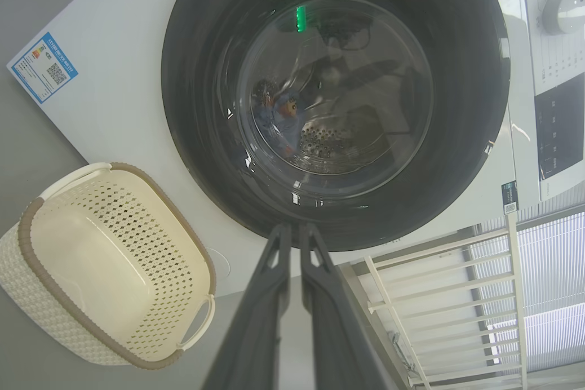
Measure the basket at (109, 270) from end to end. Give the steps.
Actual size ≈ 28.6 cm
Edge pixels: (42, 193), (181, 352)
Size in the image = √((181 − 42)² + (352 − 193)²) = 211 px
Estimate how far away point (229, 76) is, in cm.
39.8
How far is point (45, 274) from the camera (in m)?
0.292
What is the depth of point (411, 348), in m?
1.870
